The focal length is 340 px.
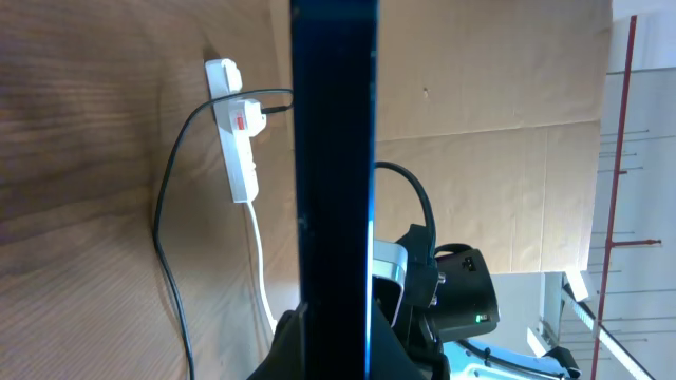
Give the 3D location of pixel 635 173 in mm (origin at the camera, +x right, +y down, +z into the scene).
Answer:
(2376, -132, 2733)

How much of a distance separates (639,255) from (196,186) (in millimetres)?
3743

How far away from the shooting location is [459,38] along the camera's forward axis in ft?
2.563

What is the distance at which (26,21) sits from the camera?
217 mm

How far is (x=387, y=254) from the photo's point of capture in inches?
6.37

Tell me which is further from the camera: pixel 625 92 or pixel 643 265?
pixel 643 265

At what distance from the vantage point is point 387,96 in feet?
2.754

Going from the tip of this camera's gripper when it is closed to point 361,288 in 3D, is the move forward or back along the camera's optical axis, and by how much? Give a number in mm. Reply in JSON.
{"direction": "back", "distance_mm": 37}

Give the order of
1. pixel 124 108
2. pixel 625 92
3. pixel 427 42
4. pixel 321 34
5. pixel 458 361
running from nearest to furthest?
pixel 321 34
pixel 124 108
pixel 458 361
pixel 427 42
pixel 625 92

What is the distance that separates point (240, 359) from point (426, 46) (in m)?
0.736

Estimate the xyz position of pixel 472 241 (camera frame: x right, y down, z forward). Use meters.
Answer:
(0.361, 0.139, 0.934)

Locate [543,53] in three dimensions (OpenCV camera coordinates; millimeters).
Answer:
(462, -311, 773)

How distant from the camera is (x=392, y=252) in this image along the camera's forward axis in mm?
163

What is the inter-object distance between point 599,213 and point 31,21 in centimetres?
357.7

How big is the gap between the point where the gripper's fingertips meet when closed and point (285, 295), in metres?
0.699

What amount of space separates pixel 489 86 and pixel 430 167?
236 mm

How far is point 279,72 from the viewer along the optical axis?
87.0 centimetres

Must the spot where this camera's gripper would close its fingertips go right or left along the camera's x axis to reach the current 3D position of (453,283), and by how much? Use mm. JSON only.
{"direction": "right", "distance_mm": 84}

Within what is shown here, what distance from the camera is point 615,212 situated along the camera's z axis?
111.51 inches

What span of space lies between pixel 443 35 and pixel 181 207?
689mm

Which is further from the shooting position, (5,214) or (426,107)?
(426,107)

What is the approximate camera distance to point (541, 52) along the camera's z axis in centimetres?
77.2

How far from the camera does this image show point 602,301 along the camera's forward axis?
10.079ft

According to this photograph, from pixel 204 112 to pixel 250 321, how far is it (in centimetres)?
32.6

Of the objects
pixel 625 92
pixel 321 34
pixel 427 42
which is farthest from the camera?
pixel 625 92

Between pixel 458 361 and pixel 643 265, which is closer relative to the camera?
pixel 458 361

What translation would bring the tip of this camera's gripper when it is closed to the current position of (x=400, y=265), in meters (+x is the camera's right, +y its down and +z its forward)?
(0.029, 0.001, 0.065)
